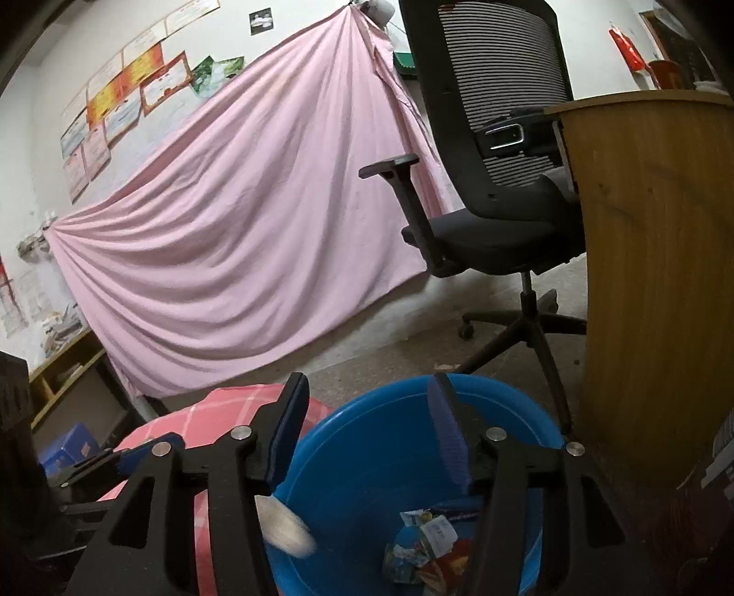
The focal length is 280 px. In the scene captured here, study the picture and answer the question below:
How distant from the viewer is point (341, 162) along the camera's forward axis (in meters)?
0.893

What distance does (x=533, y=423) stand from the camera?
18.6 cm

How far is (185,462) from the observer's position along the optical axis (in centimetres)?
6.2

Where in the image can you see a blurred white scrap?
[286, 523]

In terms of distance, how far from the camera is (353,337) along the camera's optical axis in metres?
1.166

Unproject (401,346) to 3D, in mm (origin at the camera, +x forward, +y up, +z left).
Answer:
(1150, -168, -153)

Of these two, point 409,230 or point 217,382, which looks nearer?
point 409,230

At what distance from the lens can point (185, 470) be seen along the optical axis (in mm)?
59

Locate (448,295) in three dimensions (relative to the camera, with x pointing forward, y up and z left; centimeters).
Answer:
(113.0, 4.4, -34.6)

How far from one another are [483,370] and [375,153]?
2.708 feet

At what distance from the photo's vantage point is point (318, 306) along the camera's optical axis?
42.01 inches

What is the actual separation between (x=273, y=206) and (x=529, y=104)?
84.4cm

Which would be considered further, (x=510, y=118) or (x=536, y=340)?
(x=536, y=340)

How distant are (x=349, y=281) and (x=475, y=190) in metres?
0.693

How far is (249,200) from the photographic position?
34.61 inches

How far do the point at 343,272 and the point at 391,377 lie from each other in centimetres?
42.4

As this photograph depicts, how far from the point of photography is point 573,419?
53.7 cm

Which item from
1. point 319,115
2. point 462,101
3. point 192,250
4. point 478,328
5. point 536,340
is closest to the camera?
point 462,101
